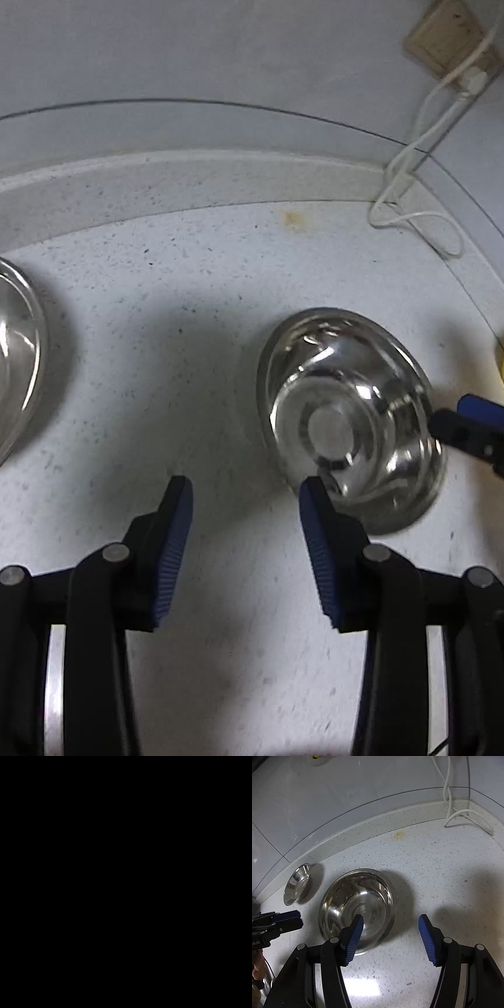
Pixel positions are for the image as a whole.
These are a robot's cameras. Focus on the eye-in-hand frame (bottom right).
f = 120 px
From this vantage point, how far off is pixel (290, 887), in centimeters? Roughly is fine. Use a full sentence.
The distance between the lens and pixel (290, 887) is 29 cm.
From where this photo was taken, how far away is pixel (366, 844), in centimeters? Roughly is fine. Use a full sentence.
From the lens, pixel (366, 844) is about 28 cm away.
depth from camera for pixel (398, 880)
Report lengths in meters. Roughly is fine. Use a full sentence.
The z-distance from the camera to pixel (398, 880) is 0.21 m.
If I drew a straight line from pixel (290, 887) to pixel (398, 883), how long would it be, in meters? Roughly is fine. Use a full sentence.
The direct distance between pixel (290, 887) and pixel (398, 883) works out to 0.32 m.
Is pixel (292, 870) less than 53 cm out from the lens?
yes
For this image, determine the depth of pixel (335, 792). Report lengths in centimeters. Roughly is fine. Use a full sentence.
Relative to the camera, pixel (335, 792) sits at a depth of 15 cm.
